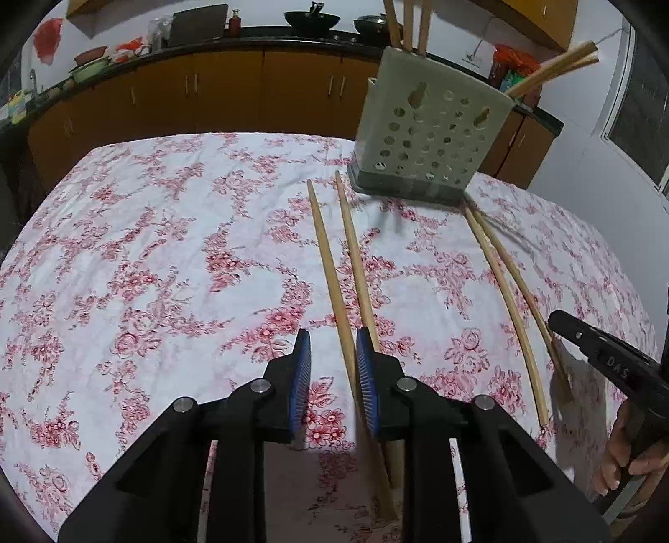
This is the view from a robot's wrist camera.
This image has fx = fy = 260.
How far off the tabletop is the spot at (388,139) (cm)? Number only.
6.0
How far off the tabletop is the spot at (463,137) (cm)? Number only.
8.5
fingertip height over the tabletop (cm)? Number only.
1.6
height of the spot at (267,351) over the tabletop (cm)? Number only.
0.0
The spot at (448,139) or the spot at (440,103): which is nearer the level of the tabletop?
spot at (448,139)
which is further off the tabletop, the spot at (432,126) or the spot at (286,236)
spot at (432,126)
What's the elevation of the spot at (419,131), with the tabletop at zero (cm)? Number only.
7.6
